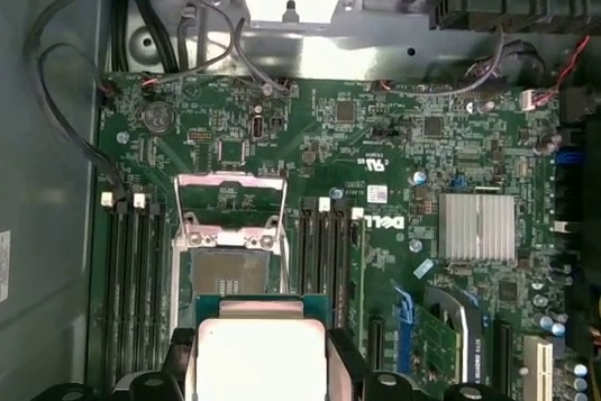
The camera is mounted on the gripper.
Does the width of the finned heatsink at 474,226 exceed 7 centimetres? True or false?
False.
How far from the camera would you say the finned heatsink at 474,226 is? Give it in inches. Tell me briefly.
Measured from the camera, the finned heatsink at 474,226 is 10.9 inches away.
